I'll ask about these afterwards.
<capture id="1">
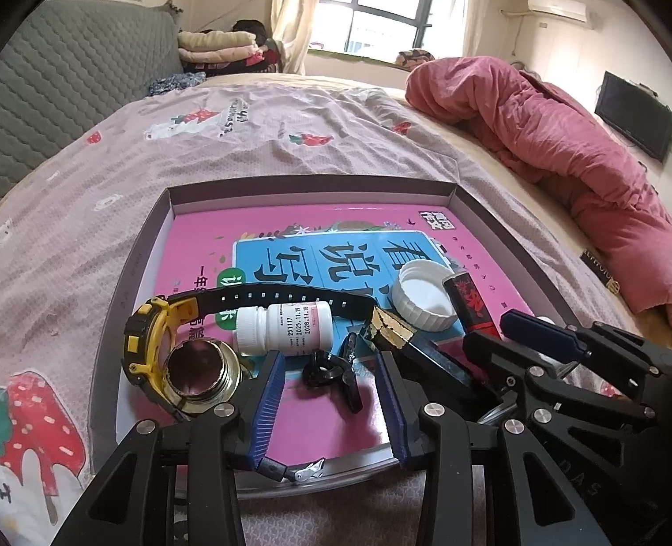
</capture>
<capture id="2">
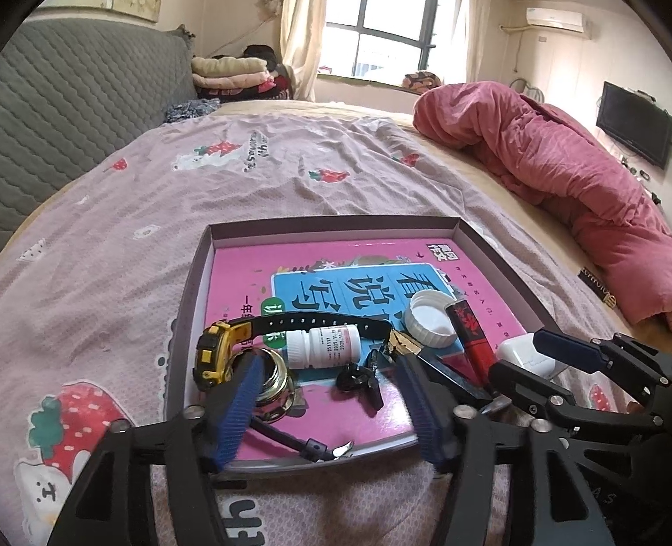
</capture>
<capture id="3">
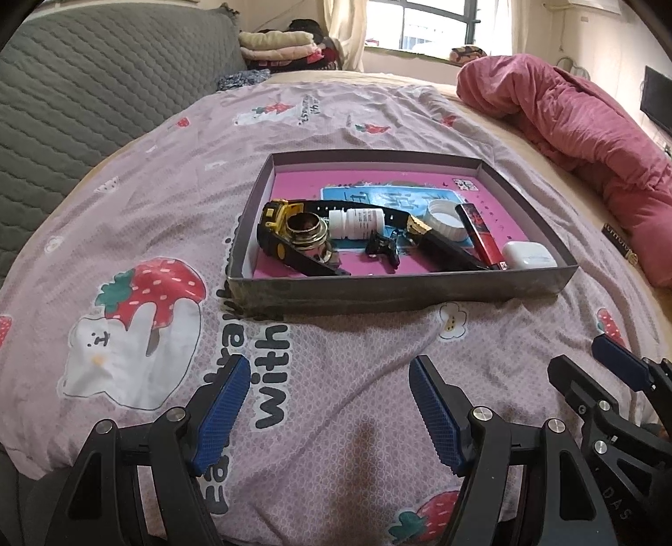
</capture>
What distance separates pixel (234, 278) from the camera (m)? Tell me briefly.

Roughly 0.17 m.

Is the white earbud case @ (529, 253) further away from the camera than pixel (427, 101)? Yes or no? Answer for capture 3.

no

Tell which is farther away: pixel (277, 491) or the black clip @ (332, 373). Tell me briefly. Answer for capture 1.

the black clip @ (332, 373)

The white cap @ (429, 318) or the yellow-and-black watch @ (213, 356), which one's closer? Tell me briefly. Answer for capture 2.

The yellow-and-black watch is in front.

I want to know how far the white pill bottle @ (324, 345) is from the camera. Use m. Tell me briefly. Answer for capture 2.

I'd say 0.16 m.

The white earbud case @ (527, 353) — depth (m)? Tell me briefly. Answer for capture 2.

Approximately 0.17 m.

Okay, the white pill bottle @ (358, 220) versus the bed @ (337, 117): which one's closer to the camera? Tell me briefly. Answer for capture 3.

It's the white pill bottle.

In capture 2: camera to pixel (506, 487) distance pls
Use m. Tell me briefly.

It's about 0.12 m away.

